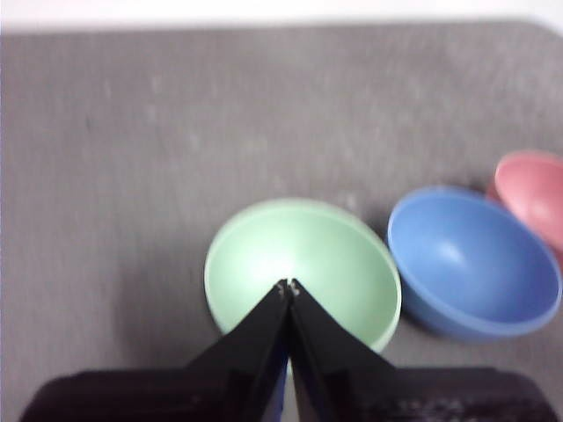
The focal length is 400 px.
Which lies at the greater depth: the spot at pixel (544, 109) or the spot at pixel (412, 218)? The spot at pixel (544, 109).
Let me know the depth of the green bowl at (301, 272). 37.7 centimeters.
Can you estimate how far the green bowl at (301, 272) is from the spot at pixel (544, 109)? 56.3 centimeters.
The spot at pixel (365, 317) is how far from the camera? 32.6 centimeters.
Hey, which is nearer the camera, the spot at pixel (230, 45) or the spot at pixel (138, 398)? The spot at pixel (138, 398).
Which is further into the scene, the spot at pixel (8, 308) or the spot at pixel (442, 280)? The spot at pixel (442, 280).
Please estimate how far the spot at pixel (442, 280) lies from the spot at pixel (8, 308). 39.2 centimeters.
